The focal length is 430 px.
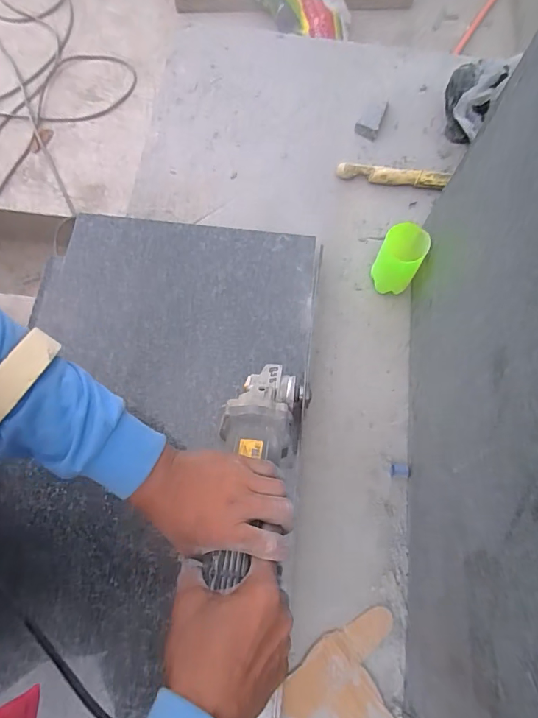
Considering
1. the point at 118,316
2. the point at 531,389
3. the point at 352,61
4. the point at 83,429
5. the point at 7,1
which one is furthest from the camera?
the point at 7,1

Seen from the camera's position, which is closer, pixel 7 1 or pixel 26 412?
pixel 26 412

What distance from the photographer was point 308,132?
0.695m

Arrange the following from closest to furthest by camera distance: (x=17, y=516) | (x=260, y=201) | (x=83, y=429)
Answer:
(x=83, y=429) → (x=17, y=516) → (x=260, y=201)

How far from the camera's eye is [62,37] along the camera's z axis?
1.674 meters

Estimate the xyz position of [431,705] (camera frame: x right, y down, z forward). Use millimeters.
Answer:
(149, 318, 384)

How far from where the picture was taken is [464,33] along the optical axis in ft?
5.339

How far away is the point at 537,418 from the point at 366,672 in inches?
14.17

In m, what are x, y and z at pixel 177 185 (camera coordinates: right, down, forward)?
(-0.140, -0.265, 0.672)

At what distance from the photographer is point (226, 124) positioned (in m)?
0.710

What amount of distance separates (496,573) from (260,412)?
9.24 inches

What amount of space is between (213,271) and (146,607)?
402 millimetres

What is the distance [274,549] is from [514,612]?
171 millimetres

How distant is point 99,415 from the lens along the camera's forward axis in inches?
13.67

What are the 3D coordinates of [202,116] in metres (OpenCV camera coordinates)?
(-0.108, -0.395, 0.721)

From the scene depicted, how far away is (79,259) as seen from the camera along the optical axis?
59.5cm

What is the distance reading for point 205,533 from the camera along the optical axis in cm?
35.0

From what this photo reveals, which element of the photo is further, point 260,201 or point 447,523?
point 260,201

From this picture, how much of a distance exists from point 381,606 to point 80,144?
5.285 ft

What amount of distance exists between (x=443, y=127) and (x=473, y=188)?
0.341 m

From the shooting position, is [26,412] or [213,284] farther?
[213,284]

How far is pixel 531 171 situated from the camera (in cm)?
33.5

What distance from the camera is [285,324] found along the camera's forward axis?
55.2cm
